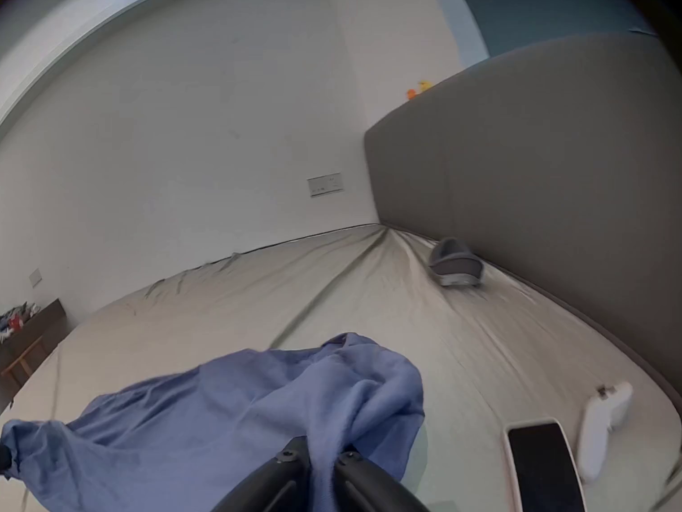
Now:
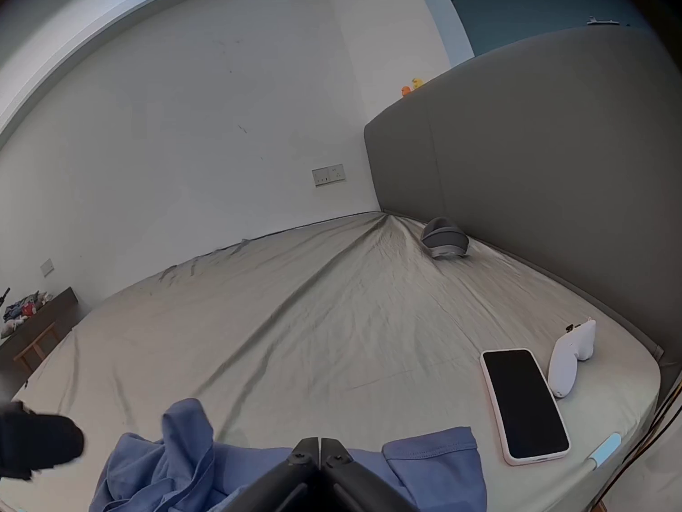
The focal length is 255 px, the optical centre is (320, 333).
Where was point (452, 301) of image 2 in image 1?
[469, 348]
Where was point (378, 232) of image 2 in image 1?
[378, 251]
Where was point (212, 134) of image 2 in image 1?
[203, 140]
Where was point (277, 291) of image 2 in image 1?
[265, 324]
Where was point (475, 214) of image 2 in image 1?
[488, 236]
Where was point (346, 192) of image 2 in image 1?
[343, 202]
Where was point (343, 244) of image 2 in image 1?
[340, 265]
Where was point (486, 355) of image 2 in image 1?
[511, 432]
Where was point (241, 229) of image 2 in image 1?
[232, 242]
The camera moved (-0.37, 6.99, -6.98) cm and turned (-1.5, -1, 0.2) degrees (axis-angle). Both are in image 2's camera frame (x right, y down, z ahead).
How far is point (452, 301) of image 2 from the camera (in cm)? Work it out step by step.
Match in image 1: (469, 348)
Lens distortion: too large to triangulate
Depth by eye ≈ 40.5 cm
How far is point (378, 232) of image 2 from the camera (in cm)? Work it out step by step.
Match in image 1: (378, 251)
Lens distortion: too large to triangulate
Depth by eye ≈ 86.7 cm
